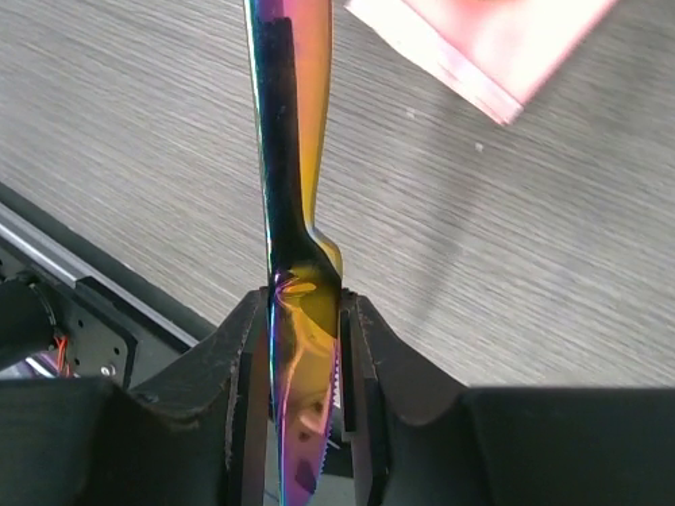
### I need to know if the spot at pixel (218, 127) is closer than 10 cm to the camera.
No.

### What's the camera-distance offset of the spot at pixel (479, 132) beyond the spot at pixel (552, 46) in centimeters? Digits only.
3.8

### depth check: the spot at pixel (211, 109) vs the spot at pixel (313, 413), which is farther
spot at pixel (211, 109)

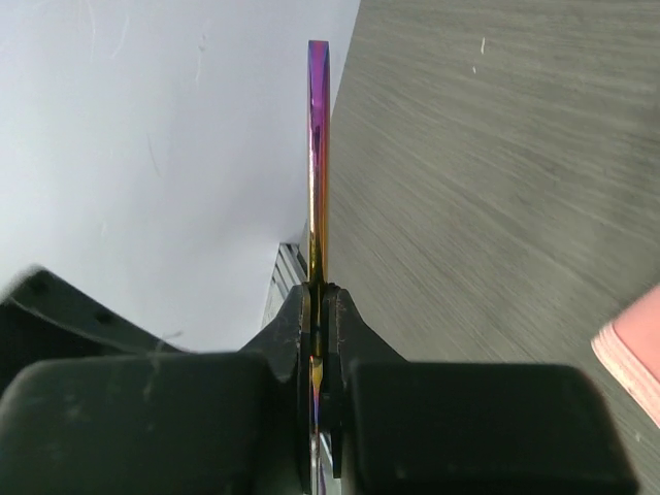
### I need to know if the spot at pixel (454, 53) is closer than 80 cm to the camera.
Yes.

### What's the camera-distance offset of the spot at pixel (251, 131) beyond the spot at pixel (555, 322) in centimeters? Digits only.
34.1

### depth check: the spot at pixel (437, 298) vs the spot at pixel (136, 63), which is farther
spot at pixel (136, 63)

